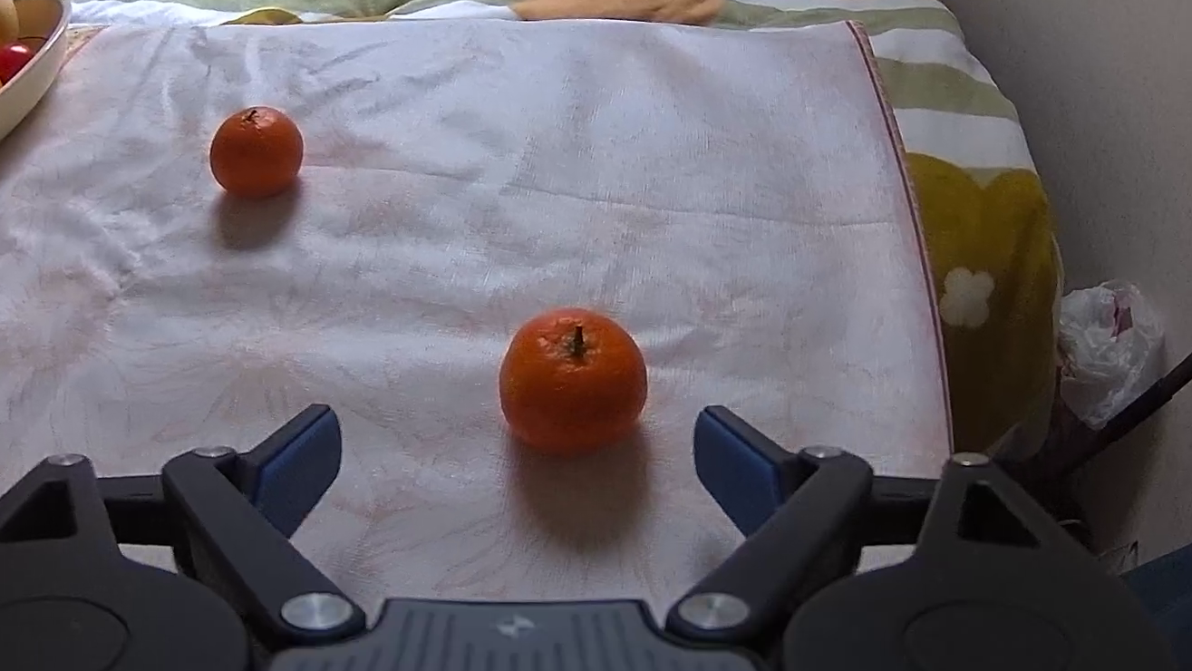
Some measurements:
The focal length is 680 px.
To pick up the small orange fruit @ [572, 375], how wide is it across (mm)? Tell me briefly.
A grasp on the small orange fruit @ [572, 375] requires a jaw opening of about 38mm.
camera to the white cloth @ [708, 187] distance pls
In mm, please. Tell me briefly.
In this image, the depth of the white cloth @ [708, 187] is roughly 241mm.
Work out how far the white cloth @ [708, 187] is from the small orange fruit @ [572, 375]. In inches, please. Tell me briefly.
Taking depth into account, the white cloth @ [708, 187] and the small orange fruit @ [572, 375] are 4.4in apart.
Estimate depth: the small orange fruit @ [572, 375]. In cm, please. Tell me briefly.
Along the camera's viewing axis, the small orange fruit @ [572, 375] is 16.3cm out.
